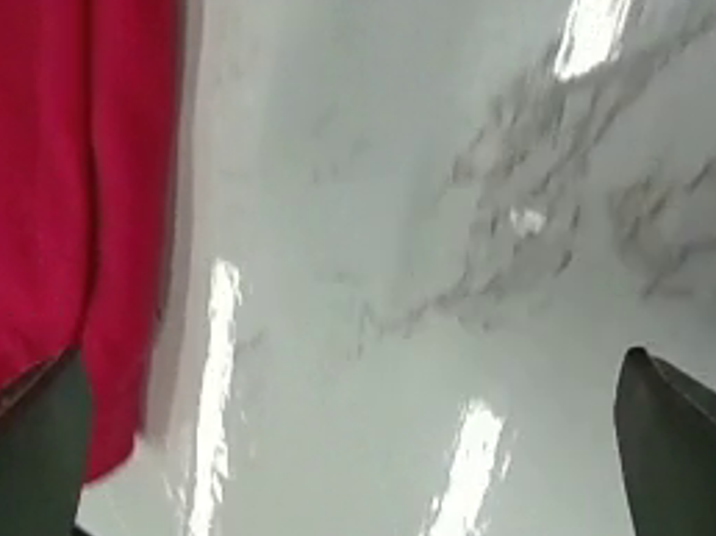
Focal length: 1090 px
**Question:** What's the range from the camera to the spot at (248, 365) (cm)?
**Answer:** 21.4 cm.

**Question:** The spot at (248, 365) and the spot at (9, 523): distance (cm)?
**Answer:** 10.0 cm.

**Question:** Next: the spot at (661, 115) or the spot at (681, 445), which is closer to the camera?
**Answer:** The spot at (681, 445).

